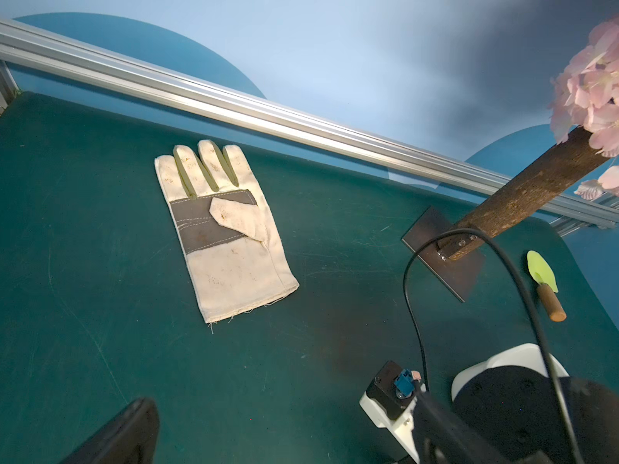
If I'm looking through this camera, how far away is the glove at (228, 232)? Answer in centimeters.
33.3 cm.
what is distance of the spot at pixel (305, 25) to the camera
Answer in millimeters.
About 340 mm from the camera.
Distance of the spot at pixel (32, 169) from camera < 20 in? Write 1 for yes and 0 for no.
1
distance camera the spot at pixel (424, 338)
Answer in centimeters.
Its depth is about 37.7 cm.
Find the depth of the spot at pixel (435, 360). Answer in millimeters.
Looks like 366 mm.
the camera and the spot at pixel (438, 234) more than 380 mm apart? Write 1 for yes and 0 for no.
1
